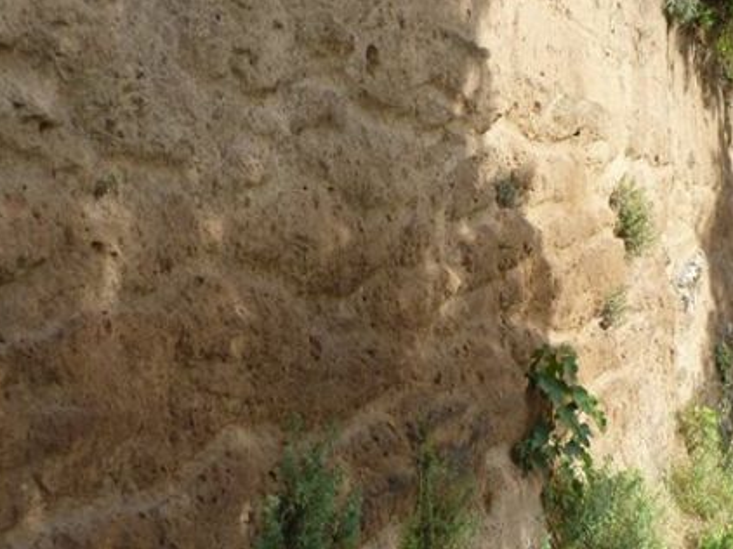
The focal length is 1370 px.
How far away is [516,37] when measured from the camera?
284 inches

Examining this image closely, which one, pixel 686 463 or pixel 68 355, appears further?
pixel 686 463

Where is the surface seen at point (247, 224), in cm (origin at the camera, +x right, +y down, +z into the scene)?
(-40, -17, 483)

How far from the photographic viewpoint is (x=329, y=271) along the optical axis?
530cm

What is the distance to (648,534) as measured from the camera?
7.70 metres

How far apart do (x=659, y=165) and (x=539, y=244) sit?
302 centimetres

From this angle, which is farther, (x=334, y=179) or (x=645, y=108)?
(x=645, y=108)

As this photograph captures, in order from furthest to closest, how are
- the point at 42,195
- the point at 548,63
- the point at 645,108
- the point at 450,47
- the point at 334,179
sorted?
1. the point at 645,108
2. the point at 548,63
3. the point at 450,47
4. the point at 334,179
5. the point at 42,195

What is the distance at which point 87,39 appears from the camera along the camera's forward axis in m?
4.21

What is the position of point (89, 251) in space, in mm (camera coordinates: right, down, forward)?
(-802, -66, 4152)

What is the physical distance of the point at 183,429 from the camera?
175 inches

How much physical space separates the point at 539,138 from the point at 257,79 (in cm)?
288

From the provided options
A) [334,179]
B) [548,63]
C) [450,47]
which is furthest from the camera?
[548,63]

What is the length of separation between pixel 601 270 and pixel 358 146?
3125 millimetres

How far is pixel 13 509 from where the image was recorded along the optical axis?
381 centimetres

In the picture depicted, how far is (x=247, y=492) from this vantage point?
4.70m

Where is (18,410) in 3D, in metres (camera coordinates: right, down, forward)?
(-0.94, 0.37, 3.85)

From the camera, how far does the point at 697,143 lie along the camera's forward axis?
1139 centimetres

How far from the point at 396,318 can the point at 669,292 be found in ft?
15.3

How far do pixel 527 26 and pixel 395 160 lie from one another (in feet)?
6.25

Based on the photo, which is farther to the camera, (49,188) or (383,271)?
(383,271)

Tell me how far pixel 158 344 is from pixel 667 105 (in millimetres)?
6840

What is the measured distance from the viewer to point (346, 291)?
5423mm
